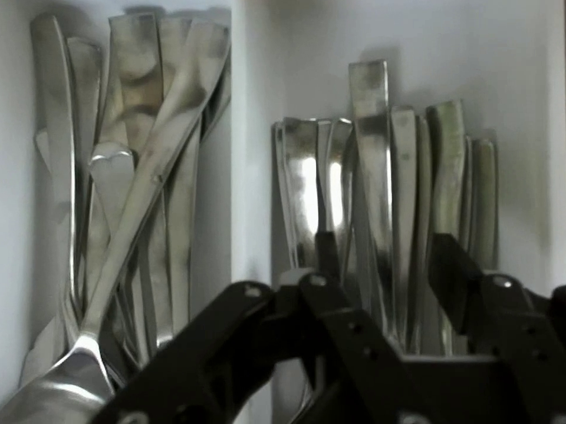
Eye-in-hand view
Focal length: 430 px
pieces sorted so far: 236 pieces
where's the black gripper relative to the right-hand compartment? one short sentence The black gripper is over the lower part of the right-hand compartment.
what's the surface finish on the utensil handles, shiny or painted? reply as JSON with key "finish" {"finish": "shiny"}
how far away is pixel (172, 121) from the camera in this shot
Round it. Approximately 0.20 m.
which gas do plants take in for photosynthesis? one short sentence Plants take in carbon dioxide for photosynthesis.
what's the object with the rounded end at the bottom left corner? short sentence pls It's a metal spoon.
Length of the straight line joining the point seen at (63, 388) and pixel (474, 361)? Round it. Approximately 0.17 m.
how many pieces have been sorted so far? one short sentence 236 pieces have been sorted so far.
